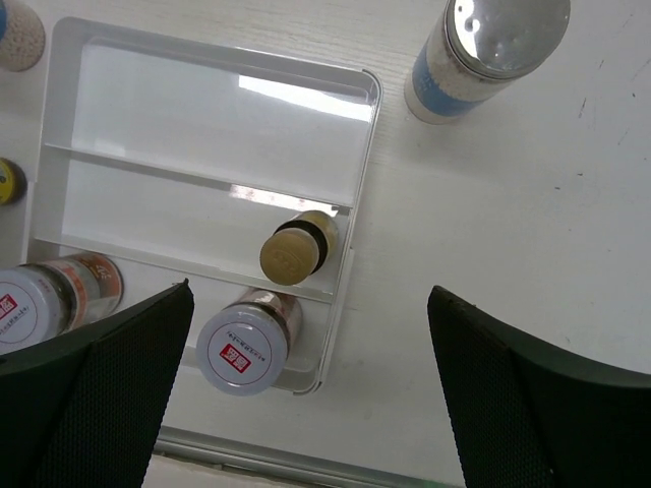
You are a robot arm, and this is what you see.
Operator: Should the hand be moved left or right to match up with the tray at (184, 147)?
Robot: left
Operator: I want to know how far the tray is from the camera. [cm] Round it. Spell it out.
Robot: thirty-five centimetres
